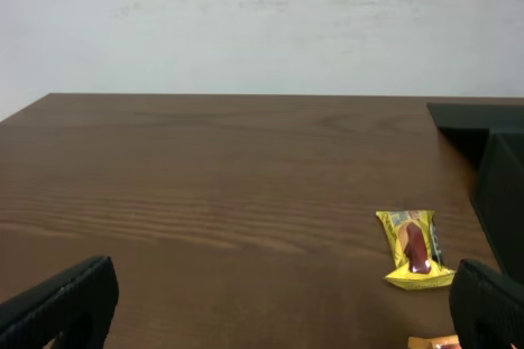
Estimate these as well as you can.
Euclidean distance to the crinkled yellow snack packet located at (x=421, y=272) from fingertips: 21.3 centimetres
